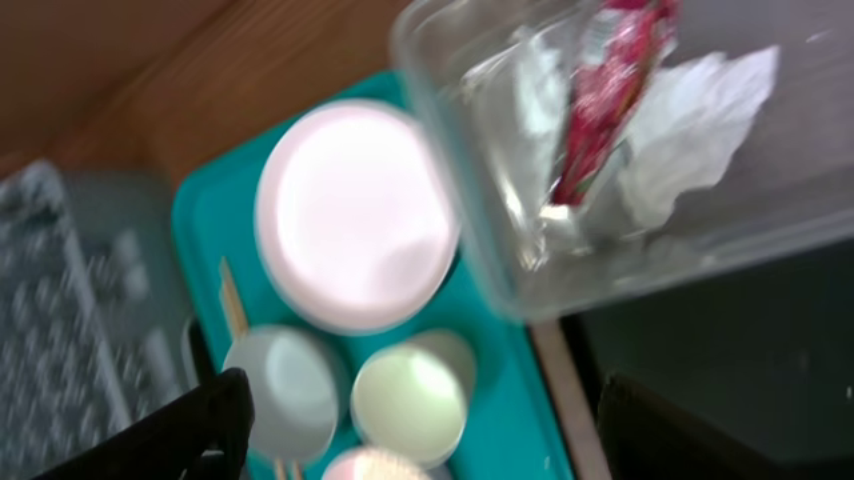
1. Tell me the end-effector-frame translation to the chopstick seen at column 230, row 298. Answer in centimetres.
Left by 19.4 cm, down by 16.1 cm and forward by 29.3 cm.
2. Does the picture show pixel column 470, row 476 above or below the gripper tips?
Below.
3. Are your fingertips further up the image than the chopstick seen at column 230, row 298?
No.
